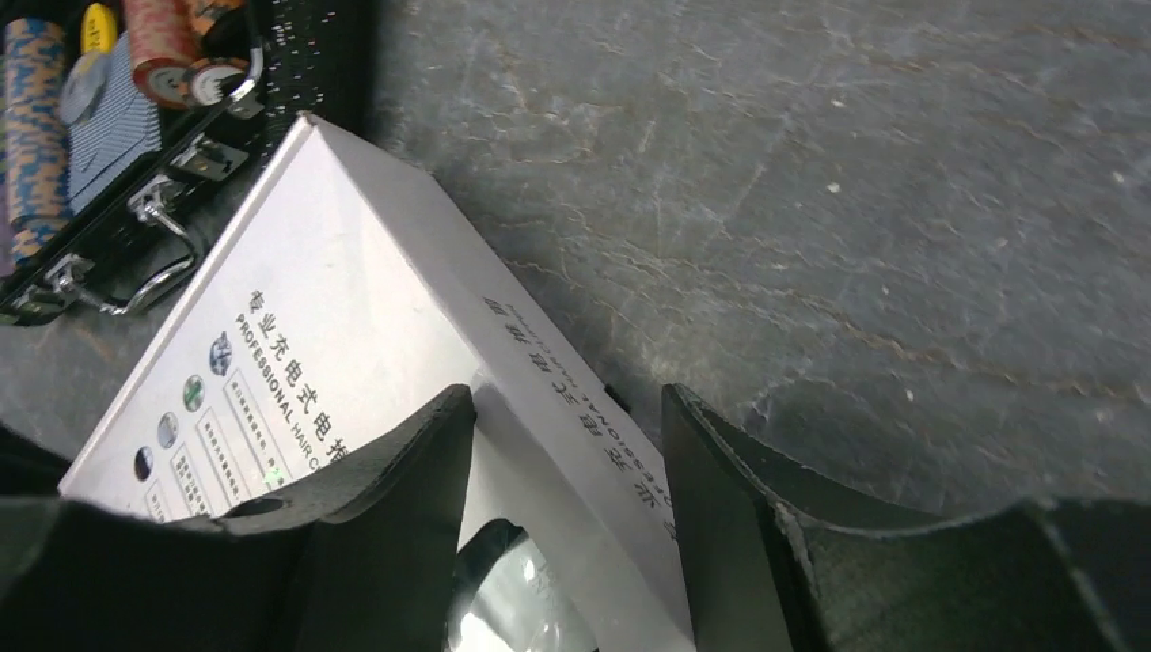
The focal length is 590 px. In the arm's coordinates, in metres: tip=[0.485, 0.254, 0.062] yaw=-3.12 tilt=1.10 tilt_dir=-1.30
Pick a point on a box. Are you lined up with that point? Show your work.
Box: pixel (353, 306)
Spot straight below the gripper: (636, 402)
Error right in the picture ≈ -0.068 m
Error up in the picture ≈ 0.028 m
Picture right, in the arm's axes = (cos(yaw), sin(yaw)) = (cos(-3.12), sin(-3.12)) = (-1.000, -0.022)
Picture up, in the arm's axes = (-sin(yaw), cos(yaw)) = (0.022, -1.000)
Move = error right × picture right + error up × picture up = -0.068 × (-1.000, -0.022) + 0.028 × (0.022, -1.000) = (0.069, -0.027) m
Target = tip + move = (0.485, 0.254) + (0.069, -0.027) = (0.554, 0.227) m
Length of the move = √(0.069² + (-0.027)²) = 0.074 m
Lined up (within 0.02 m)? 0.074 ≥ 0.02, so no
